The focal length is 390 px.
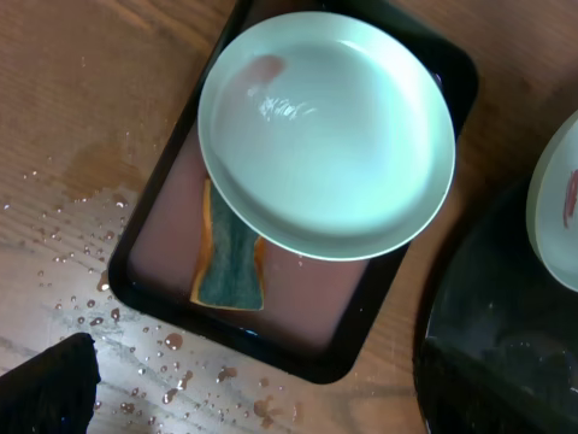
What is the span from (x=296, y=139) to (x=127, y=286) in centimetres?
16.6

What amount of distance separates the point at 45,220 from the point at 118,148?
0.239 ft

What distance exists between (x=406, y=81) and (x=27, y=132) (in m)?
0.279

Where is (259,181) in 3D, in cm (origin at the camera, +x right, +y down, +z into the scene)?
(-2.2, -2.5, 27.9)

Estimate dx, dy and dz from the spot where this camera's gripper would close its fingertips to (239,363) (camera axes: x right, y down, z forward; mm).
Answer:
(-31, 83, 214)

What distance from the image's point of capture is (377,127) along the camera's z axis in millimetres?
305

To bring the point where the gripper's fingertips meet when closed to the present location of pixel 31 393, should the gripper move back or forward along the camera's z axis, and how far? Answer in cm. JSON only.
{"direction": "back", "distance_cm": 3.0}

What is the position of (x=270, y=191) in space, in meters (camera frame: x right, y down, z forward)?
(-0.014, -0.019, 0.282)

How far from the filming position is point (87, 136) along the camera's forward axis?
0.889 feet

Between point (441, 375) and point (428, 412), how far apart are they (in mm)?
12

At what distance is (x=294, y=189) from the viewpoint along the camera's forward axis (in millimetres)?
288

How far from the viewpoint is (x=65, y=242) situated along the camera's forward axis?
27.0 centimetres

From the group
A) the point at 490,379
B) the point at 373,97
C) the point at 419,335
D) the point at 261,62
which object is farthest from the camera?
the point at 419,335

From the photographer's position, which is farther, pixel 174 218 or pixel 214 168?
pixel 174 218

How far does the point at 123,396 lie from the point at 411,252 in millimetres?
260

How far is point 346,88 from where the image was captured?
0.302m

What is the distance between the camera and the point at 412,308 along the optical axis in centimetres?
34.8

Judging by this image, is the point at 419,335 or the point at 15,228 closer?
the point at 15,228

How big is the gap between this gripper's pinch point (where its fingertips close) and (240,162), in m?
0.194

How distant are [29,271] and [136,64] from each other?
0.169m

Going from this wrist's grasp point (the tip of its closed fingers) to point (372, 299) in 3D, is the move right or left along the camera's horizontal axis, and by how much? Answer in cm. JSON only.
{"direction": "right", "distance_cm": 7.6}

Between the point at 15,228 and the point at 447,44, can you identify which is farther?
the point at 447,44

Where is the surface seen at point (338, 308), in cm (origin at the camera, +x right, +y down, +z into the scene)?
(4.0, 7.4, 32.5)

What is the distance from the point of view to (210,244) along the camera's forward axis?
0.940ft

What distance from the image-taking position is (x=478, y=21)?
13.87 inches

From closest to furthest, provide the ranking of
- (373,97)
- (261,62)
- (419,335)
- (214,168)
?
(214,168), (261,62), (373,97), (419,335)

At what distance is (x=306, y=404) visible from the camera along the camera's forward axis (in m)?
0.326
